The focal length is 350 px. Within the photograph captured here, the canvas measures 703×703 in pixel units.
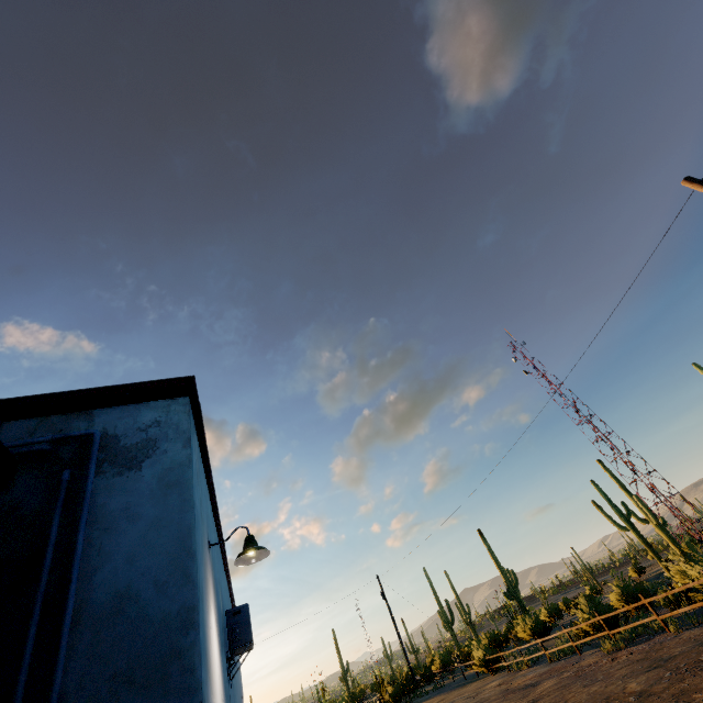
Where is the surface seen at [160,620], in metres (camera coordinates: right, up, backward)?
(-1.48, -2.08, -2.72)

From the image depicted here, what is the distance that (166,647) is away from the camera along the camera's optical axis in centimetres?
262

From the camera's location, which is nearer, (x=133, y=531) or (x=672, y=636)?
(x=133, y=531)

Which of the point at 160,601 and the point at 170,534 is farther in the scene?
the point at 170,534

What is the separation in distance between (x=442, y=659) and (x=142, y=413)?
45693 mm

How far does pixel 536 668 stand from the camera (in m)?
15.9

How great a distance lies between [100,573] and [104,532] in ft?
1.11

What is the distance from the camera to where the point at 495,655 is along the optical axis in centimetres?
2019

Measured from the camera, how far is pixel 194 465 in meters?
4.00

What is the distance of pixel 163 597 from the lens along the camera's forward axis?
2830mm

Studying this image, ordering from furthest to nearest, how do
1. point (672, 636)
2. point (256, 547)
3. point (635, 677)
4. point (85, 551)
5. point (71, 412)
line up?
point (672, 636) > point (635, 677) > point (256, 547) > point (71, 412) > point (85, 551)

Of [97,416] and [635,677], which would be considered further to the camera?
[635,677]

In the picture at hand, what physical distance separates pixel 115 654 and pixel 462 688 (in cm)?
2847

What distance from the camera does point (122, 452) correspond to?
3646mm

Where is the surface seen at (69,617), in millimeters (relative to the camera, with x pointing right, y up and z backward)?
(-2049, -1937, -2557)

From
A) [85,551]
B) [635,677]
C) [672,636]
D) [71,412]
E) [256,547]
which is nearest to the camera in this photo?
[85,551]

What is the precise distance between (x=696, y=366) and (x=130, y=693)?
34860 mm

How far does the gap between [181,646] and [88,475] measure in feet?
5.66

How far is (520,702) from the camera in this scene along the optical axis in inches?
396

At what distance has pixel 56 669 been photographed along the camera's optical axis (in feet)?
7.71

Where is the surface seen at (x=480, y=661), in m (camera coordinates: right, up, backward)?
(7.89, -18.97, -21.48)

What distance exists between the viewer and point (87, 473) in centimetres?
331

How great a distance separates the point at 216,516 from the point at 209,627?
3.38 metres
